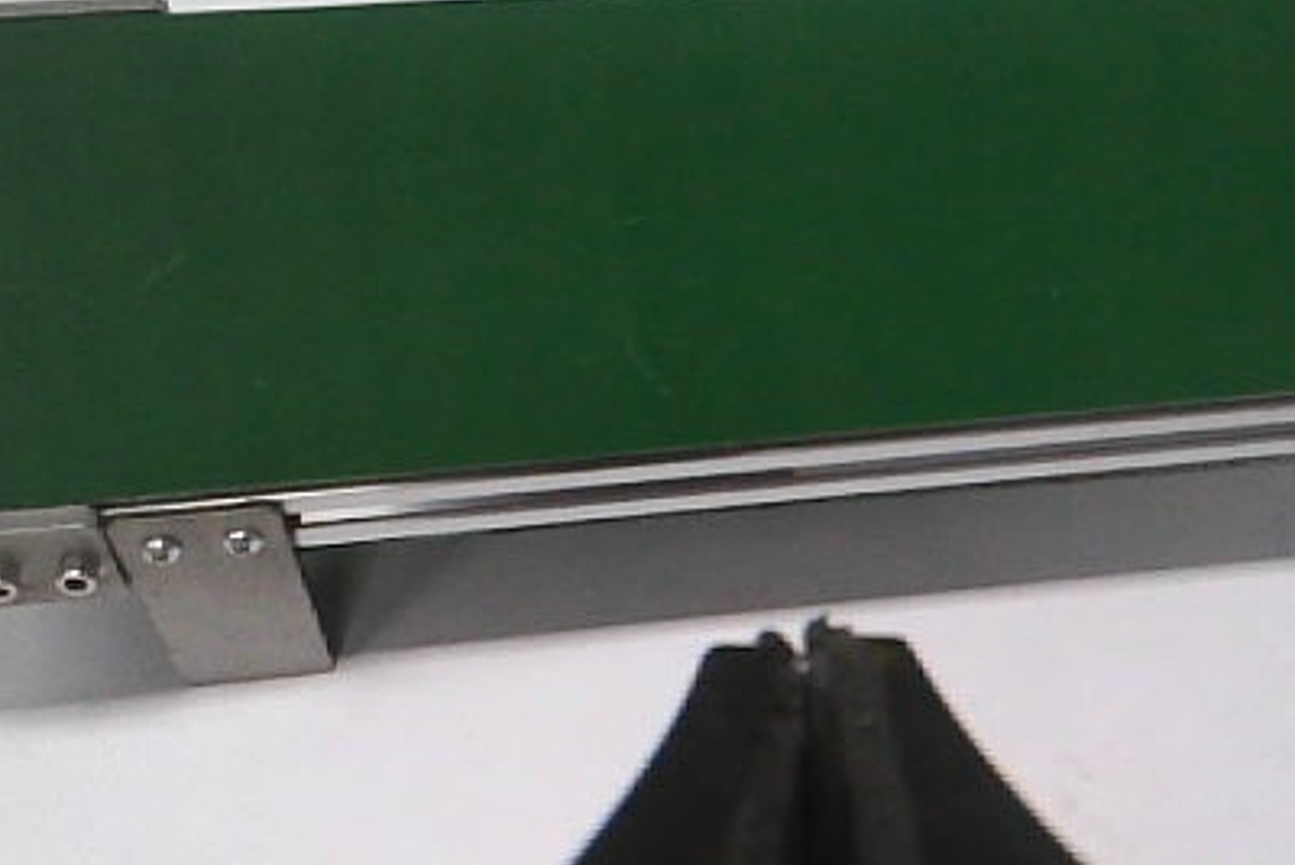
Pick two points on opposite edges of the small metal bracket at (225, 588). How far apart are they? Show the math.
Actual size ≈ 3.5 cm
Endpoints: (149, 614), (296, 565)
Size in the image = sqrt((296 - 149)^2 + (614 - 565)^2) = 155 px
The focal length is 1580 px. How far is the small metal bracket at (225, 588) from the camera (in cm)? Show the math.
Distance from the camera = focal length * actual size / size in the image = 1580 * 3.5 / 155 = 35.7 cm
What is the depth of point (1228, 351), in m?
0.357
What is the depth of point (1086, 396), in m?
0.347
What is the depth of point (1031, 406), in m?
0.345
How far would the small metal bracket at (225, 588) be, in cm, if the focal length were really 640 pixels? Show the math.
Distance from the camera = focal length * actual size / size in the image = 640 * 3.5 / 155 = 14.5 cm
